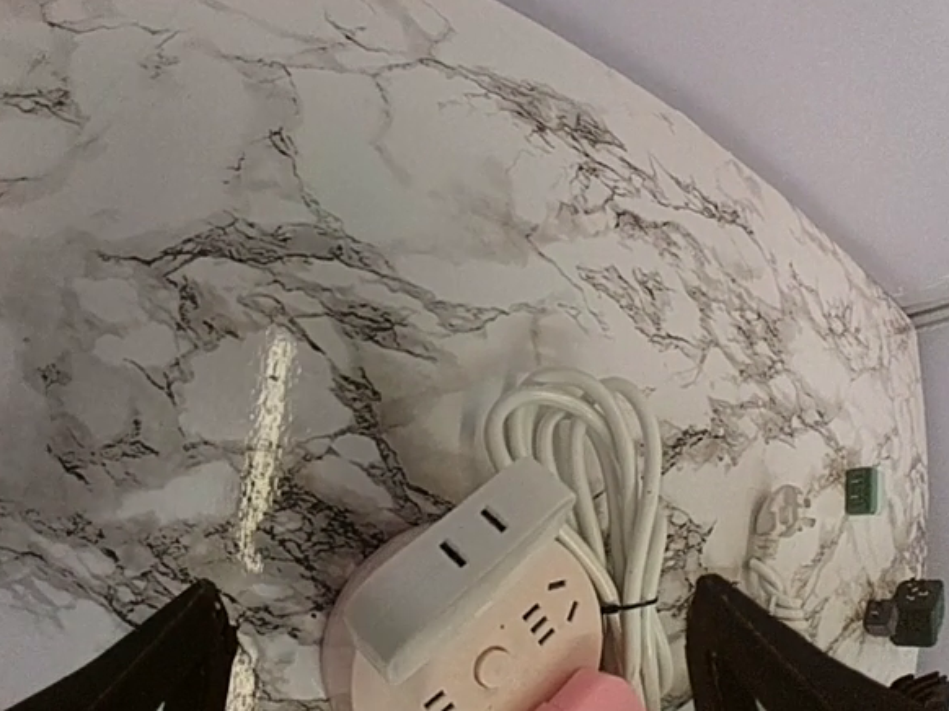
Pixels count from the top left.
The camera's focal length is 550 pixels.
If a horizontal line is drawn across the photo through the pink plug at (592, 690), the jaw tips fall above it.
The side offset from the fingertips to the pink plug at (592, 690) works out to 4.8cm to the right.
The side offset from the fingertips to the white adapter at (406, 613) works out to 1.1cm to the left.
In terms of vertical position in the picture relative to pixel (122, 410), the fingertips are further down.
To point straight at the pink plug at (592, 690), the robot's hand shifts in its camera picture down.
